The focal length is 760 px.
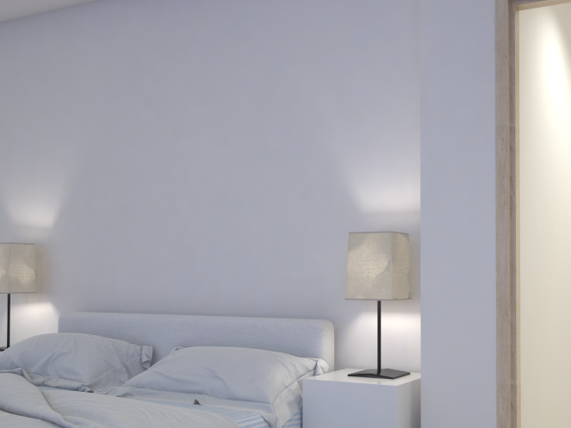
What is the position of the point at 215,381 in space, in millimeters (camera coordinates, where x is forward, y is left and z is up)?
(3056, 281, -677)

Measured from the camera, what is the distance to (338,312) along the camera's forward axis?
337 centimetres

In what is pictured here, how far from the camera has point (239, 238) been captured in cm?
368

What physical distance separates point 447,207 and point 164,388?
137 cm

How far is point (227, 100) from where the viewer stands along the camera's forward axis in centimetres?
377

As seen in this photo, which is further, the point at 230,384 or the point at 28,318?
the point at 28,318

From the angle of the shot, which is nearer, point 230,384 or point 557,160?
point 230,384

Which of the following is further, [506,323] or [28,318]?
[28,318]

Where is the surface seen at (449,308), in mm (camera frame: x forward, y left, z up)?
(2801, -613, -353)

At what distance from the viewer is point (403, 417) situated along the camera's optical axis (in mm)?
2810

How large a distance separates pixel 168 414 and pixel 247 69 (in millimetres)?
1814

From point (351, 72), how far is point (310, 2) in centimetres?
41

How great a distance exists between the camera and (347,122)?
3420 millimetres

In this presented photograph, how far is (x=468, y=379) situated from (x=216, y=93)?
189cm

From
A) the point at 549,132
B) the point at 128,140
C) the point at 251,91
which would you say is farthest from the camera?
the point at 128,140

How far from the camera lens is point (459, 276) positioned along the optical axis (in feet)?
9.16

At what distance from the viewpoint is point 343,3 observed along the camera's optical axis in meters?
3.47

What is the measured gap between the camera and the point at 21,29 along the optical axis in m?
4.57

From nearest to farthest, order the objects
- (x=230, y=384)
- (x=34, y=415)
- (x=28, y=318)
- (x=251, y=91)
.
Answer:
(x=34, y=415) → (x=230, y=384) → (x=251, y=91) → (x=28, y=318)

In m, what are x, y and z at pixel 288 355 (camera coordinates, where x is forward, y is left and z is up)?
(3.16, -0.01, -0.59)

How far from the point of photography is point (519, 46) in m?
3.00

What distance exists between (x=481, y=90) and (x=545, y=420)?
4.86ft

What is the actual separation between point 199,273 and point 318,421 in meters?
1.15
